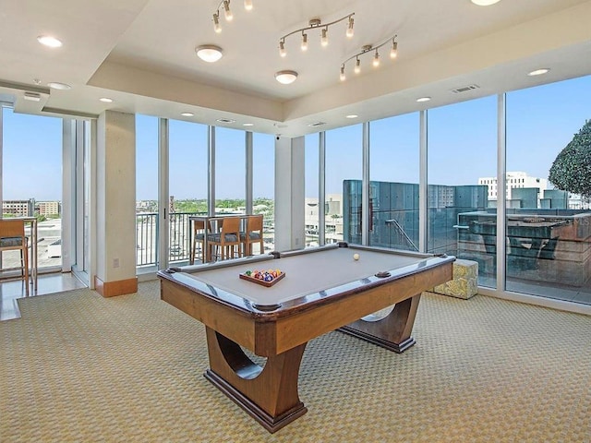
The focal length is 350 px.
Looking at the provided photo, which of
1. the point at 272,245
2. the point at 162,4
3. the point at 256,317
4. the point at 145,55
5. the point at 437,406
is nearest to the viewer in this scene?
the point at 256,317

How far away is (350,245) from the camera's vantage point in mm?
4016

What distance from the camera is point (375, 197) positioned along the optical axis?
6051 mm

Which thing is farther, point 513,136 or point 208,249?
point 208,249

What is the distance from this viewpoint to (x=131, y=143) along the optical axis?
15.7ft

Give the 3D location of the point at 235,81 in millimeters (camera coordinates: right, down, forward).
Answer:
(-735, -1726, 4375)

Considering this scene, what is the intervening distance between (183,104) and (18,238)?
8.97ft

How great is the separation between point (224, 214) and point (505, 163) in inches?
178

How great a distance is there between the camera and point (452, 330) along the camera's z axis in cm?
345

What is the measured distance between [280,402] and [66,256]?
562 centimetres

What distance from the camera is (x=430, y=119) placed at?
5234mm

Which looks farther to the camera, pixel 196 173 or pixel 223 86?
pixel 196 173

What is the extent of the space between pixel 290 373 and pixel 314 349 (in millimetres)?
1030

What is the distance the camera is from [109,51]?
2.78 metres

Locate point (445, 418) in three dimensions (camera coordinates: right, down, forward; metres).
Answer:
(0.89, 1.16, 2.09)

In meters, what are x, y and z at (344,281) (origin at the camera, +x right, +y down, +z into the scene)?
(0.34, 0.41, 2.44)

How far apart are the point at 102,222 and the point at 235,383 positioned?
3.36 meters

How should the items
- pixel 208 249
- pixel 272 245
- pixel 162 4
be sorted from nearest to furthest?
pixel 162 4
pixel 208 249
pixel 272 245

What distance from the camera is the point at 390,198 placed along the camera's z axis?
5.87 metres

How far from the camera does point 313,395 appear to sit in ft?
7.72

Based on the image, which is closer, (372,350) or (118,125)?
(372,350)

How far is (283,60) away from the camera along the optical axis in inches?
148

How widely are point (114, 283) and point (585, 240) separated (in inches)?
227
